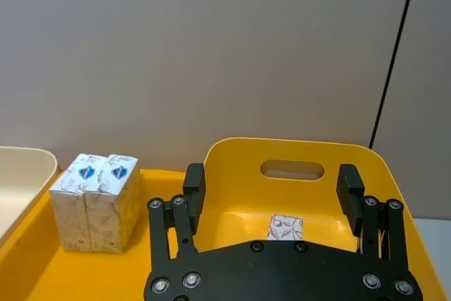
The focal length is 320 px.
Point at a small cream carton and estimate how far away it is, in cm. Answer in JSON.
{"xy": [113, 203], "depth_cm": 32.9}
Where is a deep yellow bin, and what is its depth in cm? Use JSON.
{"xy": [32, 272], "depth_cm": 33.3}
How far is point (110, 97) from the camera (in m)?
0.376
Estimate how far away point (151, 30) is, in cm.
33.1
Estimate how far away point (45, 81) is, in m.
0.370
